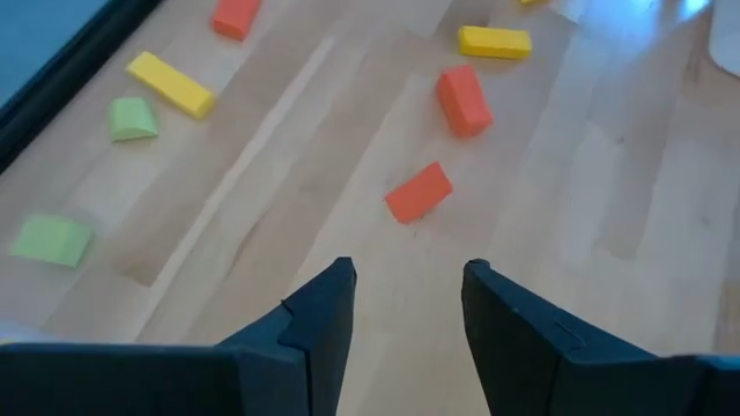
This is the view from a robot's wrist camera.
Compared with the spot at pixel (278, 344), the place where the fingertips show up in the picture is higher.
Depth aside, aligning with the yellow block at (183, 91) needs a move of 0.17 meters left and 0.04 meters up.
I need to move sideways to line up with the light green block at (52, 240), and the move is 0.24 meters left.
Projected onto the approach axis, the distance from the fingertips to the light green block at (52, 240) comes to 0.14 meters.
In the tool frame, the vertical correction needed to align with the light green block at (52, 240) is 0.05 meters down.
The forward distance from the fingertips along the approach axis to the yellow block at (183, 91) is 0.24 meters.
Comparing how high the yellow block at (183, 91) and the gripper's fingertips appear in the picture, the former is higher.
